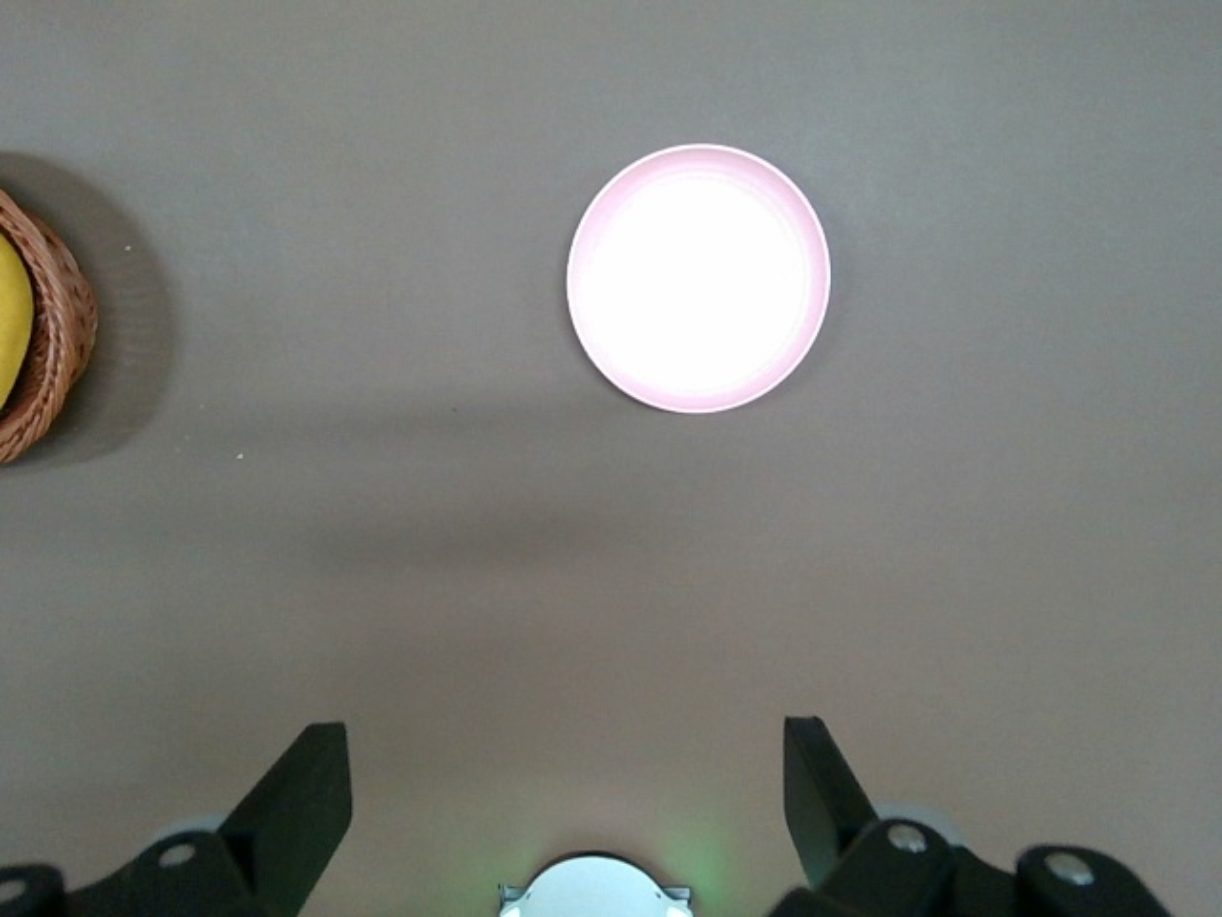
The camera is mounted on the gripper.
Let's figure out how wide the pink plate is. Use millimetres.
197 mm
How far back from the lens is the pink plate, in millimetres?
561 mm
